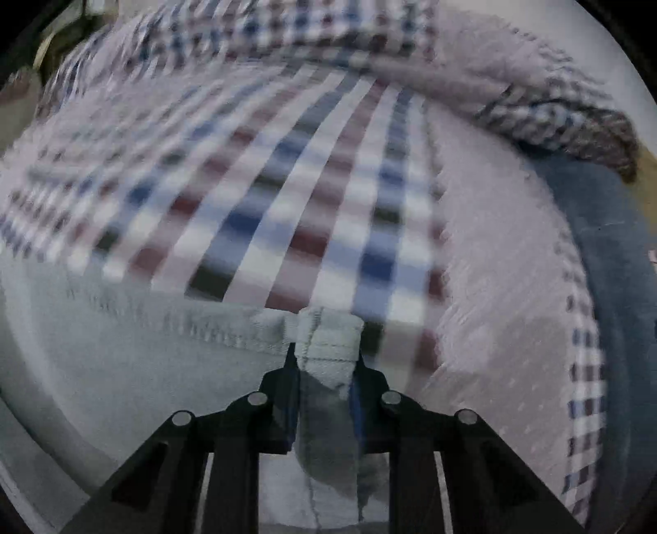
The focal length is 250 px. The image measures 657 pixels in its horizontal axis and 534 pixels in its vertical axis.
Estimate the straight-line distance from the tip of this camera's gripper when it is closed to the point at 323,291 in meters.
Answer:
0.04

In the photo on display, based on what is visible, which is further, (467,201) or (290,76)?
(290,76)

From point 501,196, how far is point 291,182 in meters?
0.26

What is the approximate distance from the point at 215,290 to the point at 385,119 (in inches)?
11.35

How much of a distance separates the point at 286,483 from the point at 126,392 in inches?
3.65

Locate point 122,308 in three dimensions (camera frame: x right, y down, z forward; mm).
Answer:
(-112, 13, 108)

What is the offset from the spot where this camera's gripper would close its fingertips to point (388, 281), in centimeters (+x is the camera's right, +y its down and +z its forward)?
(3.8, -3.9, 2.5)

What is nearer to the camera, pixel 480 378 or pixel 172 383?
pixel 172 383

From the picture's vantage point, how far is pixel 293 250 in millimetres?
152

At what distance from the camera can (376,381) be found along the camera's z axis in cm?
8.7

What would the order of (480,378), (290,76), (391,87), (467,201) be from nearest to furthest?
(480,378) → (467,201) → (290,76) → (391,87)

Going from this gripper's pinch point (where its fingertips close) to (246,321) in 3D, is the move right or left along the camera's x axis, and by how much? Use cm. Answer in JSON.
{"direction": "left", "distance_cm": 3.9}

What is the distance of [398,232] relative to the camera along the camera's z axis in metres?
0.17

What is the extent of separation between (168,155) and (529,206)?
1.485ft

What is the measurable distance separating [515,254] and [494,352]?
0.12 m

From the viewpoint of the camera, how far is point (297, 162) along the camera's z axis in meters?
0.19

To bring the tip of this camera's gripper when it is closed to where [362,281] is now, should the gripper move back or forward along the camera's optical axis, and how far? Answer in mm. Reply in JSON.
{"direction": "forward", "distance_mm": 22}

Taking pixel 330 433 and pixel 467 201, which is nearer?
pixel 330 433

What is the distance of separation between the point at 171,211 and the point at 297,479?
0.18 m

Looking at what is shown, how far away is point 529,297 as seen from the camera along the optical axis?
18.1 cm

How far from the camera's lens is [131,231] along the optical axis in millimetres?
132

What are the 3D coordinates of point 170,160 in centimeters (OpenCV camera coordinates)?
(-13.1, -10.6, 16.6)

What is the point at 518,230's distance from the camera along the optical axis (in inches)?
8.76

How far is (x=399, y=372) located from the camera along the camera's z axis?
13.1 cm

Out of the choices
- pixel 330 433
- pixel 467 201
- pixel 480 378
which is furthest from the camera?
pixel 467 201

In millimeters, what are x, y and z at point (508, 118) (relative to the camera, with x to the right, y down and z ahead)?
(360, -328, 312)

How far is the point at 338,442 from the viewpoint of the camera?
0.10 meters
